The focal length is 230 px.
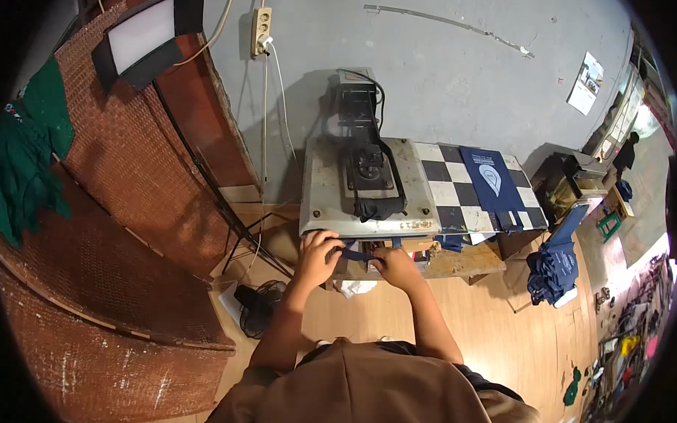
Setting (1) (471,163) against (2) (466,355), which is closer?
(1) (471,163)

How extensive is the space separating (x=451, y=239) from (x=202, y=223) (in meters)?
1.503

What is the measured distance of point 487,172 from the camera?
0.975 m

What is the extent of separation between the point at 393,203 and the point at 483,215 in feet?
1.972

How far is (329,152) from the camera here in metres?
0.707

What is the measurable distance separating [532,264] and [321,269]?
149.5cm

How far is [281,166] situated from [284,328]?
3.768 ft

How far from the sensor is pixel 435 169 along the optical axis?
962 millimetres

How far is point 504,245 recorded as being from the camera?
3.987ft

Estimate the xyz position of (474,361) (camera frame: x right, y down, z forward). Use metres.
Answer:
(1.003, 1.112, 1.177)

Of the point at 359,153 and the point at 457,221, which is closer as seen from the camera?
the point at 359,153

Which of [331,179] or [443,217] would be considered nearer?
[331,179]

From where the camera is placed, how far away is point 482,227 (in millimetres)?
794

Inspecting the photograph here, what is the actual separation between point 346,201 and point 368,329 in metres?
1.098

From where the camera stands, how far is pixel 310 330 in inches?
54.07

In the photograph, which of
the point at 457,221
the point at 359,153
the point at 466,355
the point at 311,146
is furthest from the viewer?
the point at 466,355

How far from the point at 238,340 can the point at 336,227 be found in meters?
1.325

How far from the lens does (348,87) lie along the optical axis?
71.3 cm

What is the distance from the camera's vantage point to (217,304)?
1.338 m

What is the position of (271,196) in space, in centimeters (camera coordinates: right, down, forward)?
(-50.9, -11.5, 167.0)

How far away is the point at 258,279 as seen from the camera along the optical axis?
1.434 m

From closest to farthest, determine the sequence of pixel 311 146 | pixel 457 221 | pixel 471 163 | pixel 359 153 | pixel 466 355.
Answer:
1. pixel 359 153
2. pixel 311 146
3. pixel 457 221
4. pixel 471 163
5. pixel 466 355

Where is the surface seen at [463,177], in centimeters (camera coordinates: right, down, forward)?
(58.8, -15.6, 94.1)
